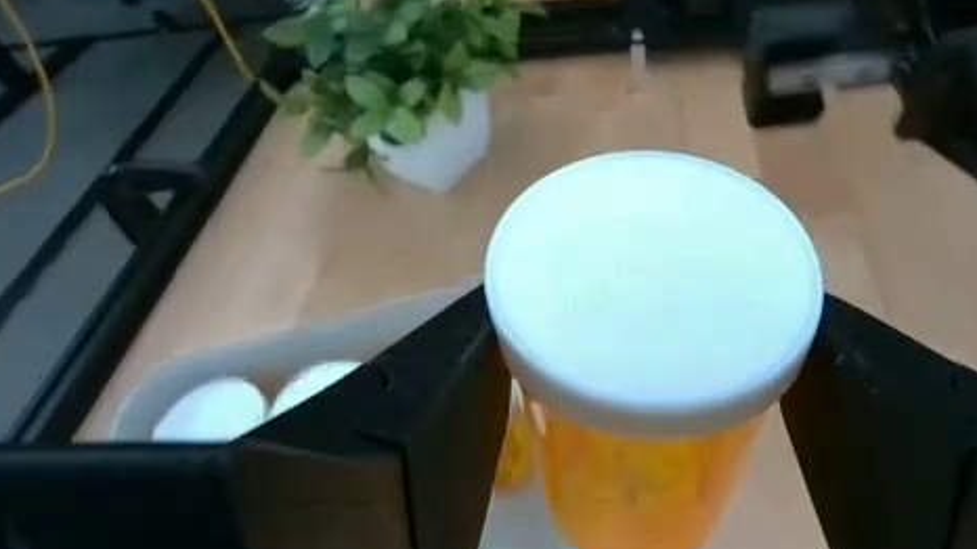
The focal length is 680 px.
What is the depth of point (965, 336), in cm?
32.5
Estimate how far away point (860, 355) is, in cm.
7.8
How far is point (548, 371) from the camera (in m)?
0.082
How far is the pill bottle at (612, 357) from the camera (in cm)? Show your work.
True span ≈ 3.7 cm
Endpoints: (504, 357), (806, 357)
Span in pixels = 806 − 504 = 302 px
Depth = focal length × true span ÷ span in pixels = 680 × 3.7 ÷ 302 = 8.3 cm
